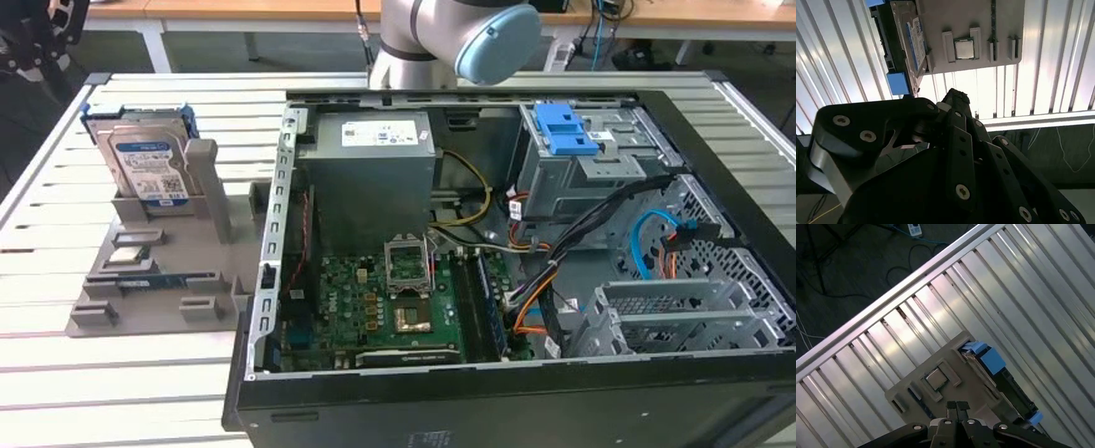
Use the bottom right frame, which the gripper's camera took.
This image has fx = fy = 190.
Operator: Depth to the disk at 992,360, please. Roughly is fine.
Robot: 0.22m.
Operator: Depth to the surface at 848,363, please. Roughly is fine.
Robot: 0.37m.
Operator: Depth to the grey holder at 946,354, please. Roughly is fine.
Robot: 0.37m.
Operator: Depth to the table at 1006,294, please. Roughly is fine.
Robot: 0.39m.
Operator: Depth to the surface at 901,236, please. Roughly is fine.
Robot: 1.24m.
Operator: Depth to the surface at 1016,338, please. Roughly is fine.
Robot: 0.38m.
